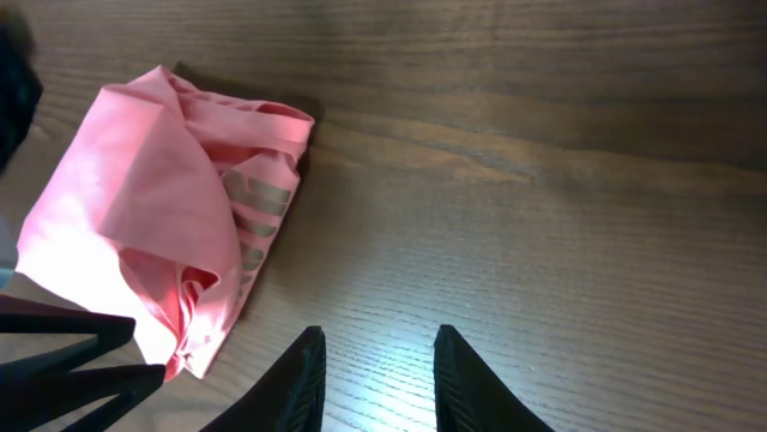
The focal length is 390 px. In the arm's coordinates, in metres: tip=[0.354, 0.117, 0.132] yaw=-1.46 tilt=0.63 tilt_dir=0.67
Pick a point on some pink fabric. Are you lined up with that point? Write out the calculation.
Pink fabric: pixel (152, 221)
Where the gripper would land, going straight down: (470, 296)
Gap right in the image ≈ -0.166 m
Gap up in the image ≈ 0.043 m
Image right, in the arm's axes = (cos(yaw), sin(yaw)) = (cos(-1.46), sin(-1.46)) = (0.111, -0.994)
Image up, in the arm's axes = (-sin(yaw), cos(yaw)) = (0.994, 0.111)
Move = gap right × image right + gap up × image up = -0.166 × (0.111, -0.994) + 0.043 × (0.994, 0.111) = (0.024, 0.170) m
Target = tip + move = (0.354, 0.117) + (0.024, 0.170) = (0.378, 0.287) m
Distance to move = √(0.024² + 0.170²) = 0.172 m
Lined up (within 0.02 m)? 0.172 ≥ 0.02, so no
